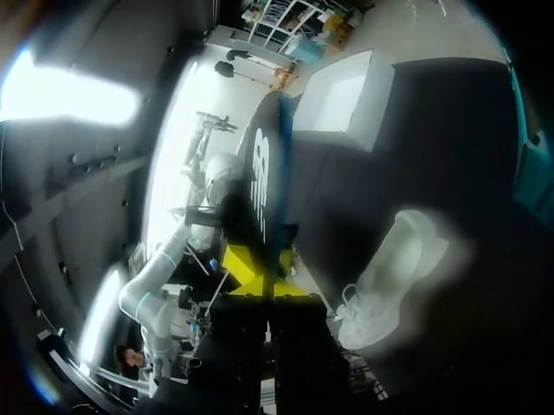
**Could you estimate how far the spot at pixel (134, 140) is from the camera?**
3032 millimetres

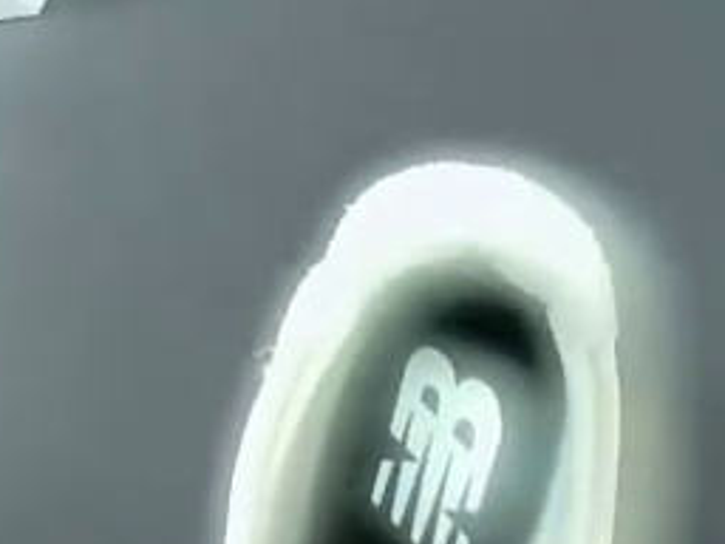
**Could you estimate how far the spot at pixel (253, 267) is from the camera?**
209 millimetres

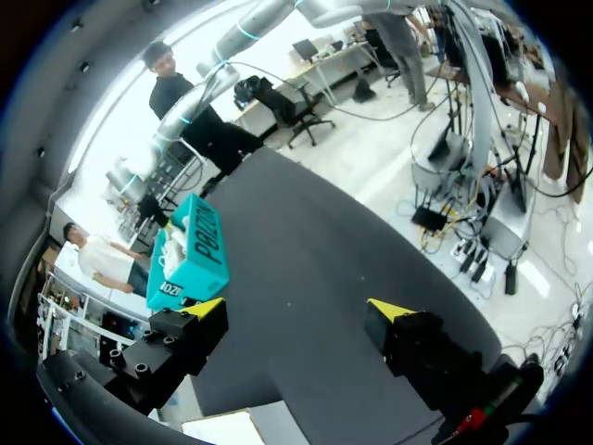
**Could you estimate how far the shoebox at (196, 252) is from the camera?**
492 millimetres

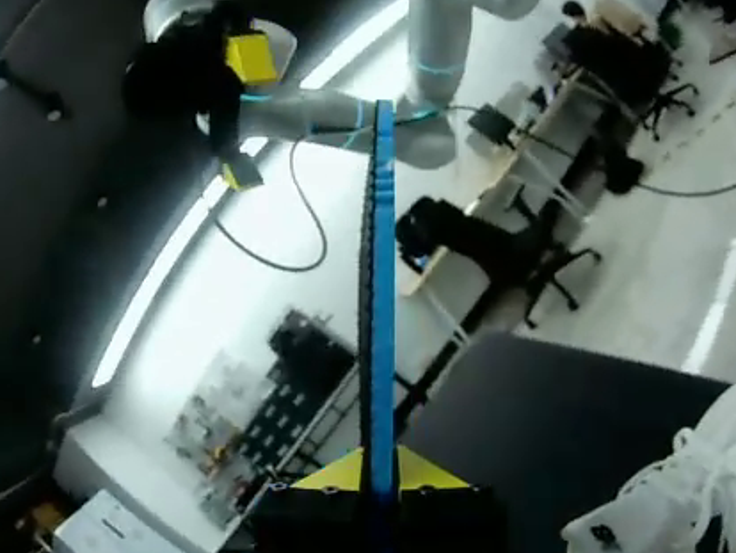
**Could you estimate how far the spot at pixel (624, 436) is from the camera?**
306 millimetres

